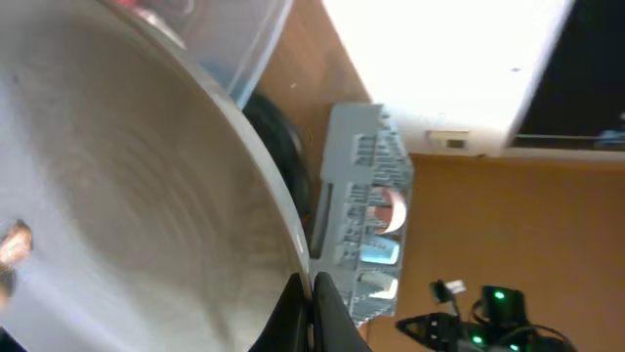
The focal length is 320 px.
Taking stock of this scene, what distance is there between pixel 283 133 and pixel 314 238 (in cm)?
23.6

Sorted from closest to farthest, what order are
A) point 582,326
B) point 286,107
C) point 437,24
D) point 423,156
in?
point 286,107
point 437,24
point 582,326
point 423,156

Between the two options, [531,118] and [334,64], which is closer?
[334,64]

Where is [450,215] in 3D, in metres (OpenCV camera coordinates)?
(0.436, 0.123, 1.005)

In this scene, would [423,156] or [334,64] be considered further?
[423,156]

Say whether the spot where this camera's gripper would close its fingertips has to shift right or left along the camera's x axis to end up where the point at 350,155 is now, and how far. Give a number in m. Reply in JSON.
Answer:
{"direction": "right", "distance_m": 0.070}

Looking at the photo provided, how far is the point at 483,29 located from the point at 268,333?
2.230 feet

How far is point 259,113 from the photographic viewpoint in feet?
1.336

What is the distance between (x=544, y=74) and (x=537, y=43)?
4.08 inches

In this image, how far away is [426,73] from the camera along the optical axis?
2.406 ft

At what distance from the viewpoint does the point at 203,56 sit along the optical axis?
9.96 inches

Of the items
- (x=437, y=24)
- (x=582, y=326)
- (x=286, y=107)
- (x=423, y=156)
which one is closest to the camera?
(x=286, y=107)

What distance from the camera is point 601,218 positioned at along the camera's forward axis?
862 millimetres

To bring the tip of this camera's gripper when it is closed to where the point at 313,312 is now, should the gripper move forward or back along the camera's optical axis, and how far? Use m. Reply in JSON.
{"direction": "back", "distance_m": 0.023}

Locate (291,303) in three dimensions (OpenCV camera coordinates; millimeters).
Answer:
(-5, 29, 72)

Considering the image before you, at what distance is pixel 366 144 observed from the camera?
597 millimetres

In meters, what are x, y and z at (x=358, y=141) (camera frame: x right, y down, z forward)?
(0.086, -0.068, 0.603)

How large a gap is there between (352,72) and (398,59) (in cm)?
11.0

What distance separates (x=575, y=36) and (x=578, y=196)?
538mm

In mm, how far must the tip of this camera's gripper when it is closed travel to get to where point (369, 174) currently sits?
501

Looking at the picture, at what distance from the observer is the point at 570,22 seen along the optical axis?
0.537 m

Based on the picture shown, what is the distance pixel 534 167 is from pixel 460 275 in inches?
15.75

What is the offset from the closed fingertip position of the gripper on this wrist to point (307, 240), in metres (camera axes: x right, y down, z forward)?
(-0.011, 0.084, 0.500)

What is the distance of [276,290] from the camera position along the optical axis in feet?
0.353

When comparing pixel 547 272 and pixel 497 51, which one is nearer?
pixel 497 51

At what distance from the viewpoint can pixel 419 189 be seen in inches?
42.05

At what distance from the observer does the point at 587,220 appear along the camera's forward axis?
0.872 metres
